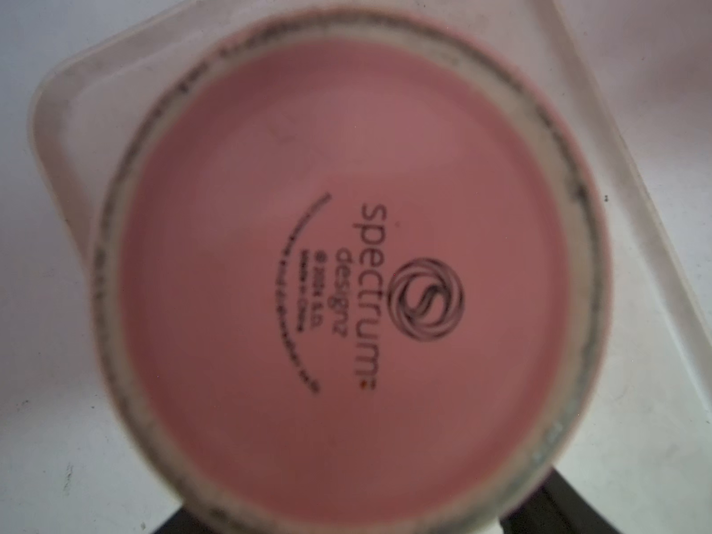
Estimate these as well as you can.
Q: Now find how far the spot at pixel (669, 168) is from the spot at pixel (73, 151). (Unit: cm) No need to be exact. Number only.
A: 32
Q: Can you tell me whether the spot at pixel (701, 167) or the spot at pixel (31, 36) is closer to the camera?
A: spot at pixel (701, 167)
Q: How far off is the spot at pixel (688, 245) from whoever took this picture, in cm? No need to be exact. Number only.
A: 14
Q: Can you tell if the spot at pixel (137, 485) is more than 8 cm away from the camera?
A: yes
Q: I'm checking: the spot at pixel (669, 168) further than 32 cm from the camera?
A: no
